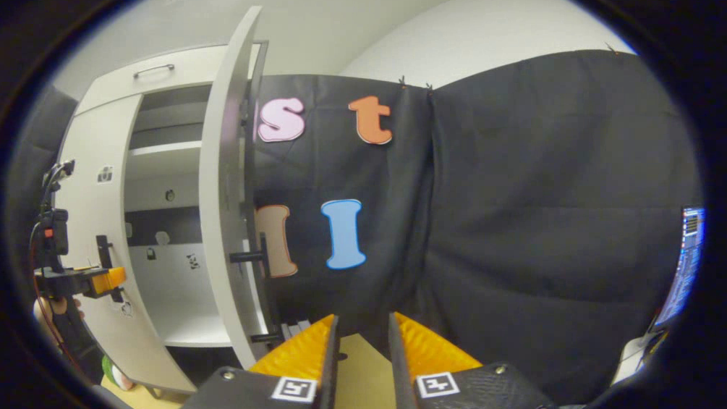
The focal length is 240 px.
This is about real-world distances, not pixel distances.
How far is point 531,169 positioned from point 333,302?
100.9 centimetres

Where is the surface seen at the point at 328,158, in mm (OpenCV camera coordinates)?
(-146, -221, 957)

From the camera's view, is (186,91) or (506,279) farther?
(506,279)

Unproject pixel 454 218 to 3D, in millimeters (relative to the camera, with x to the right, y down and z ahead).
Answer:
(400, 63, 957)

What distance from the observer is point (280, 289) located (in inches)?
33.74

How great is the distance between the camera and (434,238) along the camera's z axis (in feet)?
3.46

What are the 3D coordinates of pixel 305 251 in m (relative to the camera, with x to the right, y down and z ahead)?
(-0.237, 0.217, 0.908)

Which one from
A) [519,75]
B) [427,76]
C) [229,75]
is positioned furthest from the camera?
[427,76]

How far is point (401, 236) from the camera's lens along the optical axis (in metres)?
1.02

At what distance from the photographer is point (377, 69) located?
1857 mm

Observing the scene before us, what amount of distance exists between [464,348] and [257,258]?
1.13m

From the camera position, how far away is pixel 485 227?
818 mm

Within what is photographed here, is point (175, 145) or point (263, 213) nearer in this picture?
point (175, 145)

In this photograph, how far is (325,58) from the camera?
2.29 meters

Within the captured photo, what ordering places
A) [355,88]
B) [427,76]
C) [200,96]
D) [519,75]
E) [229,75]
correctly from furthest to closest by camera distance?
[427,76]
[355,88]
[519,75]
[200,96]
[229,75]

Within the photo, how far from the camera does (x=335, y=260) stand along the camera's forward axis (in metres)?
0.95

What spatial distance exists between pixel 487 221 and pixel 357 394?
2.799 ft

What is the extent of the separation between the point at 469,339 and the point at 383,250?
643mm

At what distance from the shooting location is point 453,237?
0.95 metres

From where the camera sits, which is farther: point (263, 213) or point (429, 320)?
point (429, 320)

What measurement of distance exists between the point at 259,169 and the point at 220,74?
29.78 inches

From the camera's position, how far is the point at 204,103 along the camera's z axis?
44.3 centimetres

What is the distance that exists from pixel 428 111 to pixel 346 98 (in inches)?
17.07
